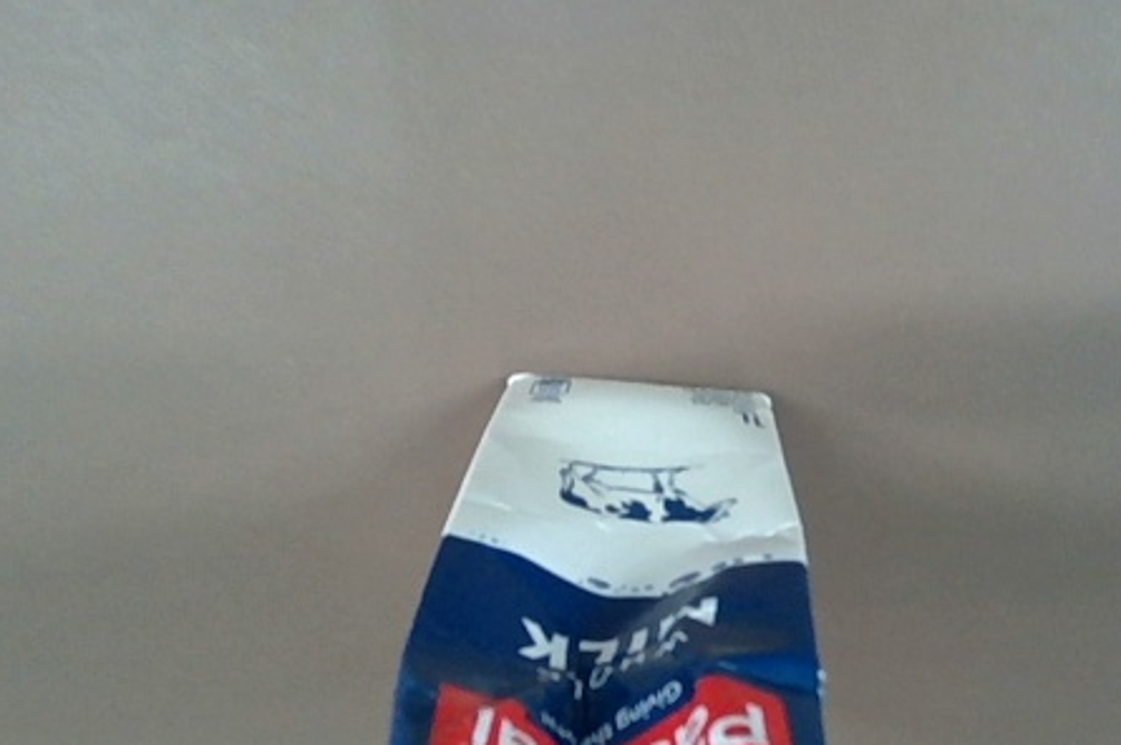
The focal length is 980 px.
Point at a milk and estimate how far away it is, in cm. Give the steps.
Location: (610, 711)
Endpoints: (390, 730), (819, 726)
Size in pixels = √((819 - 390)² + (730 - 726)²) = 429 px
Real size ≈ 6.3 cm
Depth = focal length × real size / size in pixels = 980 × 6.3 / 429 = 14.4 cm
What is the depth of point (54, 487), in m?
0.29
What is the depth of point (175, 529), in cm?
29.7
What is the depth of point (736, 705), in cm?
14.6
